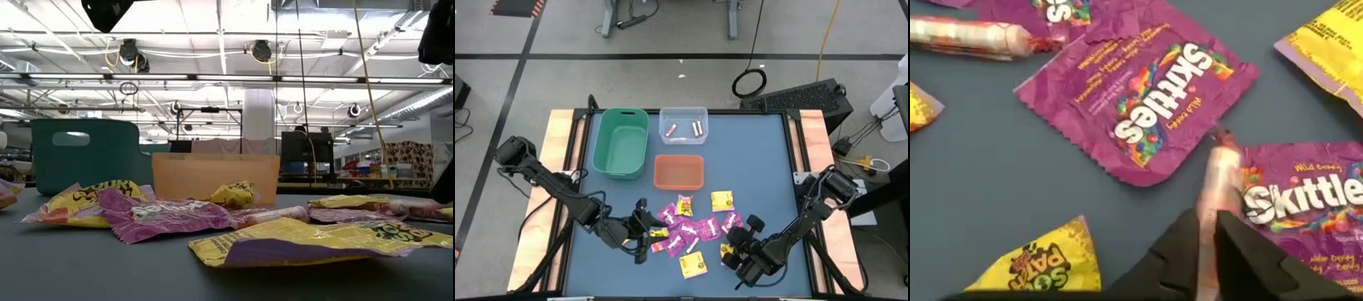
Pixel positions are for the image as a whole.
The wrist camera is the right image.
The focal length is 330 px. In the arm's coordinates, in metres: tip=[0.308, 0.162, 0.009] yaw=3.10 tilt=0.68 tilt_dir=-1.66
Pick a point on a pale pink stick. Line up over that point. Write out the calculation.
Pale pink stick: at (1218, 178)
Where the gripper would land: (1203, 228)
Error right in the picture ≈ 0.005 m
Error up in the picture ≈ 0.018 m
Picture right, in the arm's axes = (cos(yaw), sin(yaw)) = (cos(3.10), sin(3.10)) = (-0.999, 0.042)
Picture up, in the arm's axes = (-sin(yaw), cos(yaw)) = (-0.042, -0.999)
Move = error right × picture right + error up × picture up = 0.005 × (-0.999, 0.042) + 0.018 × (-0.042, -0.999) = (-0.006, -0.018) m
Goal = tip + move = (0.308, 0.162) + (-0.006, -0.018) = (0.302, 0.144) m
Distance to move = √((-0.006)² + (-0.018)²) = 0.019 m
Lined up already (within 0.02 m)? 0.019 < 0.02, so yes
